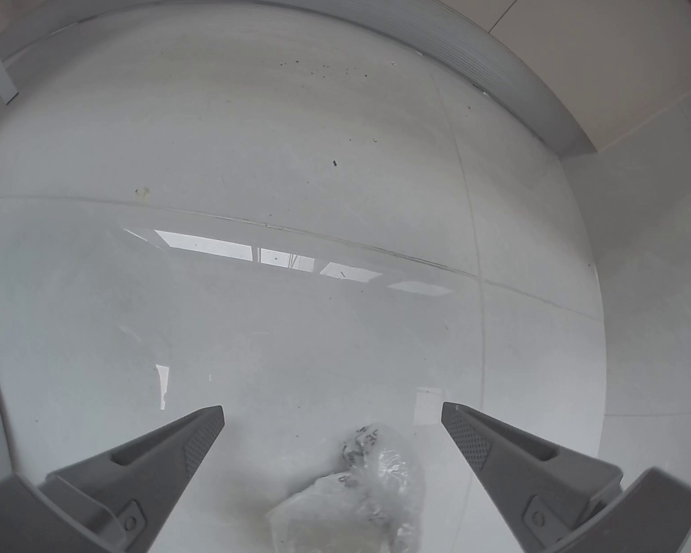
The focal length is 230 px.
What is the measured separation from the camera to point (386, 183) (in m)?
0.191

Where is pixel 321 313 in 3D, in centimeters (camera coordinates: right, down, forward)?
(-1.4, 2.2, 14.0)

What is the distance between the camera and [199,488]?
3.24 inches

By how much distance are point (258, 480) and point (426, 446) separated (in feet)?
0.385

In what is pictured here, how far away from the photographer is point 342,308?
5.73 inches

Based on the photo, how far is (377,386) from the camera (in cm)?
14.0

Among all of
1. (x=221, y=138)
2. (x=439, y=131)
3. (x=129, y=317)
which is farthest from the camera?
(x=439, y=131)

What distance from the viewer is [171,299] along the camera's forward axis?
0.357ft

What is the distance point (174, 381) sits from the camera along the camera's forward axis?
98mm

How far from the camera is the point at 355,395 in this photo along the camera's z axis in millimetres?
133

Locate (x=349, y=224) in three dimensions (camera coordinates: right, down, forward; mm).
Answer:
(3, -37, 165)

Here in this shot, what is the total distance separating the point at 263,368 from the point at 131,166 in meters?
0.168

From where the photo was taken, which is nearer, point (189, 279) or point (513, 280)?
point (189, 279)

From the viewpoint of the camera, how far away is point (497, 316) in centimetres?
20.2

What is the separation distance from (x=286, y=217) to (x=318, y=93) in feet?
0.503

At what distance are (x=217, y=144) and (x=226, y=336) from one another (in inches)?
5.41

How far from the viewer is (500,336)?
0.196 meters

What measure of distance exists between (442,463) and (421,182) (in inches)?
9.49

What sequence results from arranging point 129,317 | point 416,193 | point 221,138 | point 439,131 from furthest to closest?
point 439,131 → point 416,193 → point 221,138 → point 129,317

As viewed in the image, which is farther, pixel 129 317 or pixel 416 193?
pixel 416 193

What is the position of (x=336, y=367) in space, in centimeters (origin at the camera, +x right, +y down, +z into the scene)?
(-0.5, 5.5, 13.4)

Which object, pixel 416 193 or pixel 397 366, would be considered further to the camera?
pixel 416 193

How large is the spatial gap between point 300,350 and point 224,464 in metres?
0.081
